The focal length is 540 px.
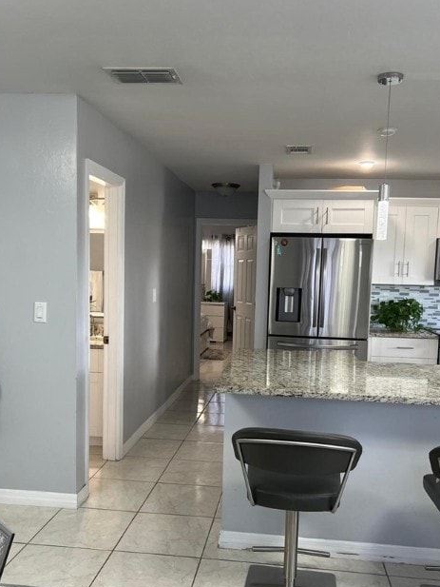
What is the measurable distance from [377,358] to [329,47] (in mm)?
3289

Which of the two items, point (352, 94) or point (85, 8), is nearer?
point (85, 8)

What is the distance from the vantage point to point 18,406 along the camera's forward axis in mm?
3342

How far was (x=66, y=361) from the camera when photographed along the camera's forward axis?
3.28 meters

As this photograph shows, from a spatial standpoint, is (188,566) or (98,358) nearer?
(188,566)

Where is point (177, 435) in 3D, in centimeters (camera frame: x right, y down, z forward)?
(-38, 127, 481)

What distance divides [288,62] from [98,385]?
2964 millimetres

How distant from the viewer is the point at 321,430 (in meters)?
2.75

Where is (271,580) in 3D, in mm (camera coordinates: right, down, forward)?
(247, 1383, 2534)

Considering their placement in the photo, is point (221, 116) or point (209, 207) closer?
point (221, 116)

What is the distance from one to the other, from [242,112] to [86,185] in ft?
3.52

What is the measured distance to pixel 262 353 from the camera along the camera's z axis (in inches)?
136

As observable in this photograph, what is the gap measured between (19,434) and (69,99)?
2.03 meters

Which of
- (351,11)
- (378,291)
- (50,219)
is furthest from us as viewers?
(378,291)

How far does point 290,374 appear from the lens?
2751 millimetres

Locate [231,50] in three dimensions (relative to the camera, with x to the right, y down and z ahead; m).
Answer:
(0.05, -1.07, 2.44)

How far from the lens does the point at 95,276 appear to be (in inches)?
200

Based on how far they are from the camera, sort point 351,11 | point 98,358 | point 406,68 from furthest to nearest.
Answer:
1. point 98,358
2. point 406,68
3. point 351,11

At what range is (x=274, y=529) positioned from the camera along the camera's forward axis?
111 inches

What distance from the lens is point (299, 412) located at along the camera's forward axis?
2.77 meters

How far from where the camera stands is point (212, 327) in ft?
35.2

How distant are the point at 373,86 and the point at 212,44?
0.94 meters

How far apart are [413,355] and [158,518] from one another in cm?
294
